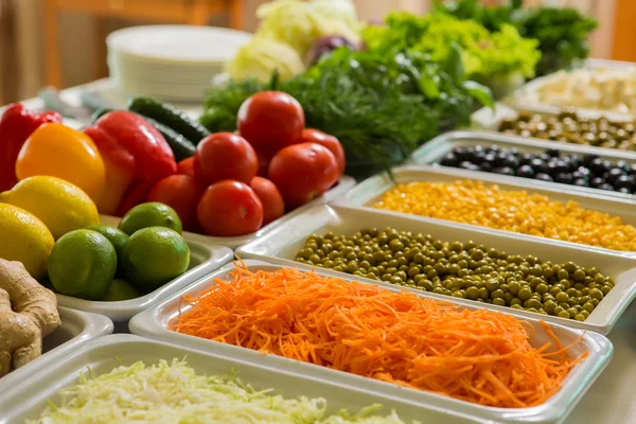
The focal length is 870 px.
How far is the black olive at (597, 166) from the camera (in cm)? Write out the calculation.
Edge pixels: (590, 160), (602, 174)
Real span: about 5.4 cm
Span in pixels = sqrt((602 - 590)^2 + (174 - 160)^2) = 18 px
Distance = focal length * real span / span in pixels = 870 * 5.4 / 18 = 261.0 cm
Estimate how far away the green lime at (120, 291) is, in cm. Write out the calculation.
Edge pixels: (104, 295), (140, 294)
Real span: about 6.8 cm
Span in pixels = sqrt((140 - 104)^2 + (295 - 294)^2) = 36 px
Distance = focal length * real span / span in pixels = 870 * 6.8 / 36 = 164.3 cm
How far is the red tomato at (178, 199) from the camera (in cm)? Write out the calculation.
Edge pixels: (149, 192), (198, 229)
Real span: about 14.1 cm
Span in pixels = sqrt((198 - 149)^2 + (229 - 192)^2) = 61 px
Distance = focal length * real span / span in pixels = 870 * 14.1 / 61 = 201.1 cm
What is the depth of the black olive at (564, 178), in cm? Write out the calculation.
Edge pixels: (555, 177), (573, 179)
Real span: about 5.3 cm
Span in pixels = sqrt((573 - 555)^2 + (179 - 177)^2) = 18 px
Distance = focal length * real span / span in pixels = 870 * 5.3 / 18 = 256.2 cm
